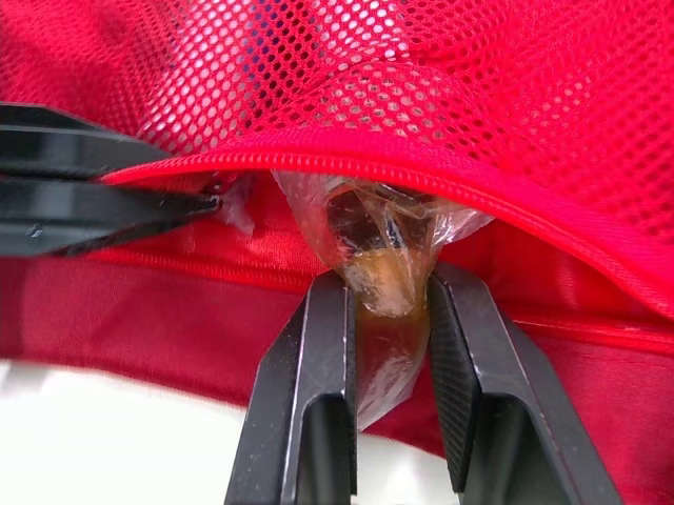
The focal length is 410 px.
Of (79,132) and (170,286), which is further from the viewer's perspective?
(170,286)

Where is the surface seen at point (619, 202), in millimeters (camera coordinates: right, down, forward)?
(59, -11, 85)

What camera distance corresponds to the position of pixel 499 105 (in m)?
0.094

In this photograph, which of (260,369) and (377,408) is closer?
(260,369)

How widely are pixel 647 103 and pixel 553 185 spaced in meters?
0.031

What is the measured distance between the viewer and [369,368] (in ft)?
0.273

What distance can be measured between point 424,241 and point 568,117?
0.161ft

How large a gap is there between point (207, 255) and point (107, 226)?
3.3 cm

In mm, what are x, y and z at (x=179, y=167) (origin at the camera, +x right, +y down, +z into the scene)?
(-32, -17, 82)

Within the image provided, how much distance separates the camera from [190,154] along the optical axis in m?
0.105

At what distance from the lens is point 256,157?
0.074 metres

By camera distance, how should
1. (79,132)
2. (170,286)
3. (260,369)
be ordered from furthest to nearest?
(170,286) > (79,132) > (260,369)

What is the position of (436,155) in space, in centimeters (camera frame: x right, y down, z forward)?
(1.6, -1.7, 7.0)

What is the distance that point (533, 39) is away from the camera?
0.327 ft

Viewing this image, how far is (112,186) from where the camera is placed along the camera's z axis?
84 millimetres

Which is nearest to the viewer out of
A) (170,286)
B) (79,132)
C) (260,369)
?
(260,369)

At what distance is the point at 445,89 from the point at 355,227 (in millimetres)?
36

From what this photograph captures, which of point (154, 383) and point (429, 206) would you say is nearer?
point (429, 206)

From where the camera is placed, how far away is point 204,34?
0.115m

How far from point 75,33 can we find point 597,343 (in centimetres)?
17.4

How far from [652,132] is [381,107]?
0.198ft

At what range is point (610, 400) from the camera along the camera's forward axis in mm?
87

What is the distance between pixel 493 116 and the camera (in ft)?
0.298
